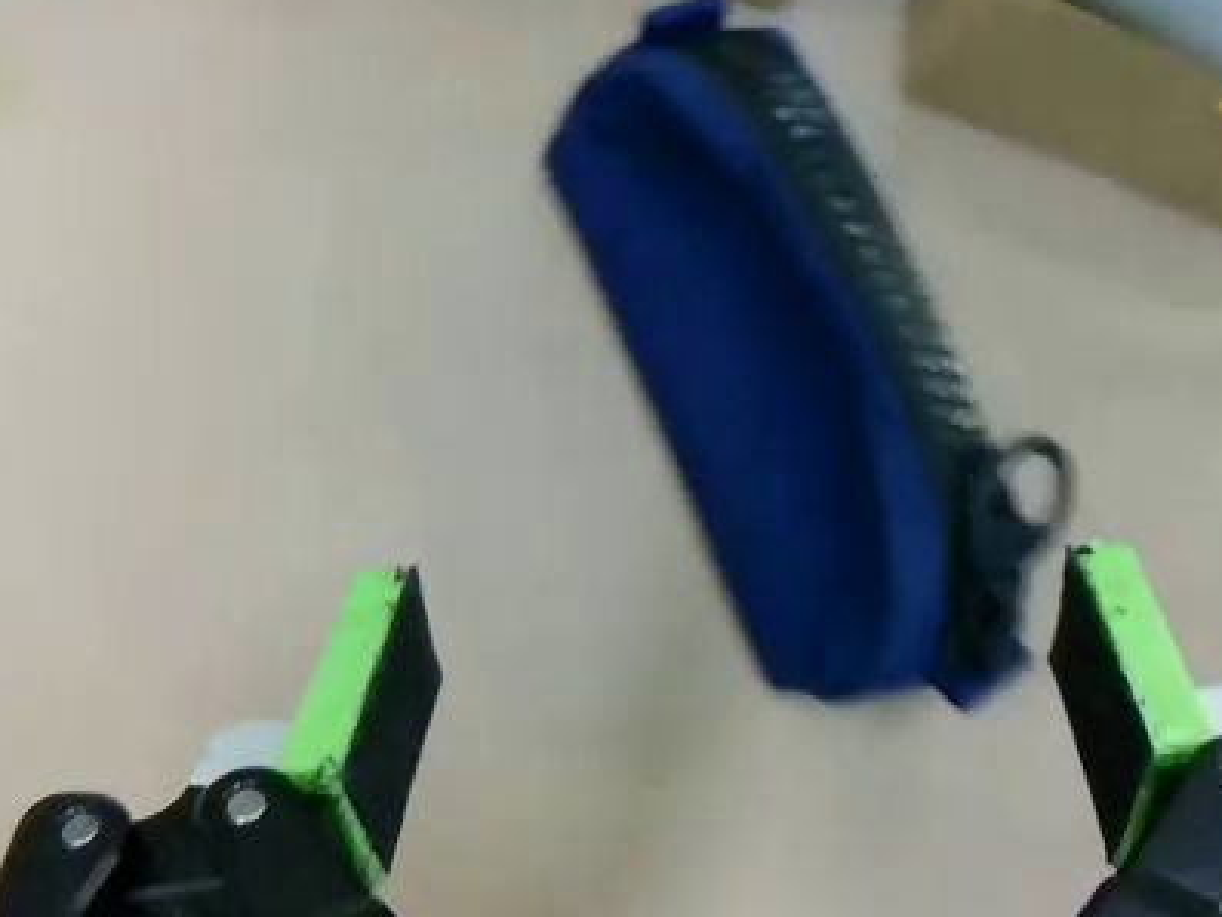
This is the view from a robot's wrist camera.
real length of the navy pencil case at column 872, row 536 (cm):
22.3
